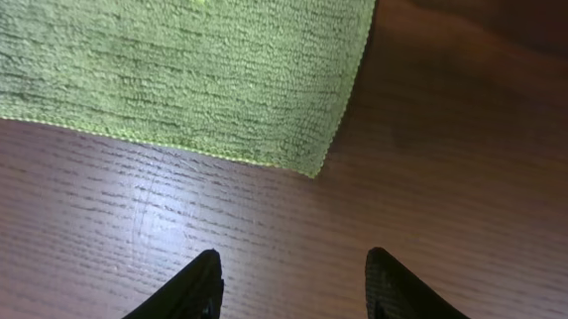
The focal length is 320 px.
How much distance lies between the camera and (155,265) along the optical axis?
151 mm

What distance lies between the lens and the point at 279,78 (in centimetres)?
12.5

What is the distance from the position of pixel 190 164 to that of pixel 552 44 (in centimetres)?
15.0

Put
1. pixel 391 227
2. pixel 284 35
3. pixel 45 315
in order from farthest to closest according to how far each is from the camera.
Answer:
pixel 45 315 > pixel 391 227 > pixel 284 35

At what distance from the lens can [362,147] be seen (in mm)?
132

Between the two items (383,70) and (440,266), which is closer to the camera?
(383,70)

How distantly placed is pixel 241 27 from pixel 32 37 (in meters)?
0.081

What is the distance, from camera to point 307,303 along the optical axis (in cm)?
15.2

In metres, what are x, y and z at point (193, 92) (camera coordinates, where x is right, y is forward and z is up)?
(-0.035, 0.127, 0.026)

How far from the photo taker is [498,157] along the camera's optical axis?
0.130 m

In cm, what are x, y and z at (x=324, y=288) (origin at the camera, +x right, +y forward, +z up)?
(1.9, 15.0, -6.0)

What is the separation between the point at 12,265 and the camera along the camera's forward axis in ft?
0.505

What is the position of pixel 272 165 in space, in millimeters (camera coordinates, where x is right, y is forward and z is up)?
(-5, 135, -3)

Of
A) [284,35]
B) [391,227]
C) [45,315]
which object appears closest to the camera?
[284,35]

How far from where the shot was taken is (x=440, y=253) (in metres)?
0.142

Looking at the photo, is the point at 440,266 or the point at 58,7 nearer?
the point at 58,7

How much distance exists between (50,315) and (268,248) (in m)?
0.116

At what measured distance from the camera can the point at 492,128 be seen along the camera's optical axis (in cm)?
12.7

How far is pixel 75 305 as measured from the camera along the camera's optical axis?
0.158 meters

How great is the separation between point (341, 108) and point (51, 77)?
116mm

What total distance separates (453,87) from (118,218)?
15.2 centimetres

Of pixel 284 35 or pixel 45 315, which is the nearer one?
pixel 284 35

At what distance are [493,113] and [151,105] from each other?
0.447 ft
